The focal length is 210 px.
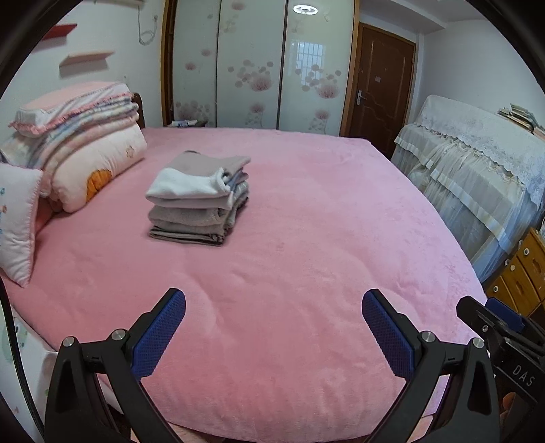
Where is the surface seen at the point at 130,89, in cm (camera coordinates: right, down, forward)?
(-137.1, -131.3, 139.4)

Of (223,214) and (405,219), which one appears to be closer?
(223,214)

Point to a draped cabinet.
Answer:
(477,170)

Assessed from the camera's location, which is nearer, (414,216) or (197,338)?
(197,338)

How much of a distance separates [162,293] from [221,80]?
7.605 ft

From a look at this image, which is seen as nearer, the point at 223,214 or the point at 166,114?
the point at 223,214

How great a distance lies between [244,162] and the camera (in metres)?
0.558

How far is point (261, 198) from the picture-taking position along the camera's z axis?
2.290 ft

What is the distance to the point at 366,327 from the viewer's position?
1.108 feet

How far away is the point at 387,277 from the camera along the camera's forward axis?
43.9 cm

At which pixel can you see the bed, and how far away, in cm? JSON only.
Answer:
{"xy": [306, 238], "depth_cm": 54.2}

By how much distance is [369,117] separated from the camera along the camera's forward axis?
2.522 meters

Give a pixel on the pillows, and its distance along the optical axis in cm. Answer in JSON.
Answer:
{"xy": [98, 167], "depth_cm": 66.0}

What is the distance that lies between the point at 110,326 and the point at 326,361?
41.8 cm

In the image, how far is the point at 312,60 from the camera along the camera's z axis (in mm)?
1691

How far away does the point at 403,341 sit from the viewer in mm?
60

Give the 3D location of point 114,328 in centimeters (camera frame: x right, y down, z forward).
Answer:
(-31.4, 20.7, 28.7)

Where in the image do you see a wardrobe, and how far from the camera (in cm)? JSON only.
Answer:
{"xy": [252, 64], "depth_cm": 177.4}

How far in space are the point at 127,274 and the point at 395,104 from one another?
341.1 centimetres

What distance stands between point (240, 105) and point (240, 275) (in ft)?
7.134

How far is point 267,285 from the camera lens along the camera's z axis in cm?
41.8
